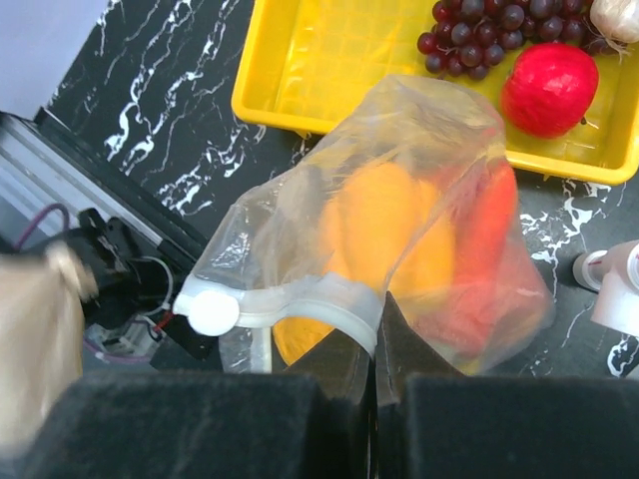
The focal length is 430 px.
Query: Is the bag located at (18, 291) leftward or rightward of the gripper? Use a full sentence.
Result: Aligning the TCP with the bag located at (18, 291) requires a shift to the left.
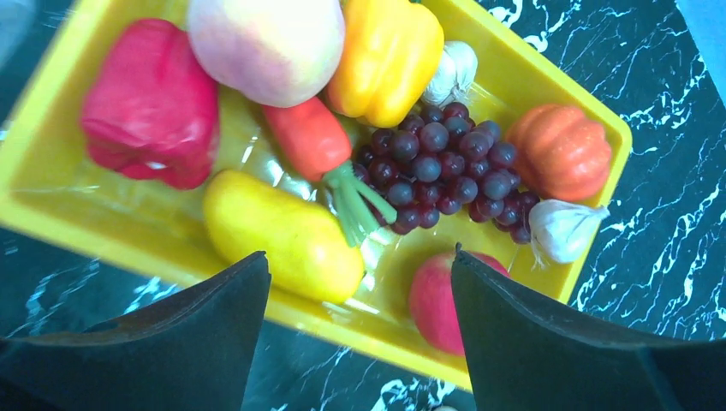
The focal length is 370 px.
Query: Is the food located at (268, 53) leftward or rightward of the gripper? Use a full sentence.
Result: Aligning the TCP with the food located at (268, 53) requires a shift to the left.
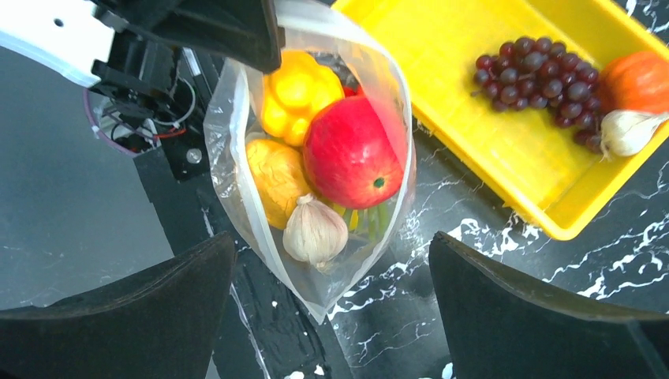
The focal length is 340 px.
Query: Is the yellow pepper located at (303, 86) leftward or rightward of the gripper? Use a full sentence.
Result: Aligning the TCP with the yellow pepper located at (303, 86) requires a shift to the left.
